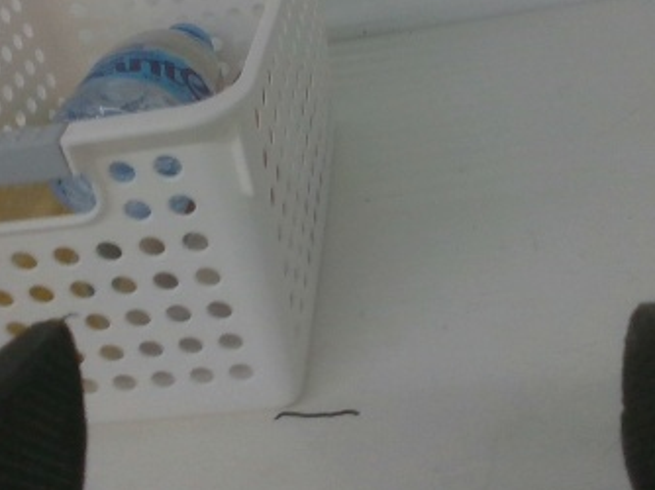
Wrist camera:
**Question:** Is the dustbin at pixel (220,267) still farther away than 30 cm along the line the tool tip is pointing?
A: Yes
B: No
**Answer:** B: No

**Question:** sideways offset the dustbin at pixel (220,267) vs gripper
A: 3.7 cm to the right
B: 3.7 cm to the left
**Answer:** B: 3.7 cm to the left

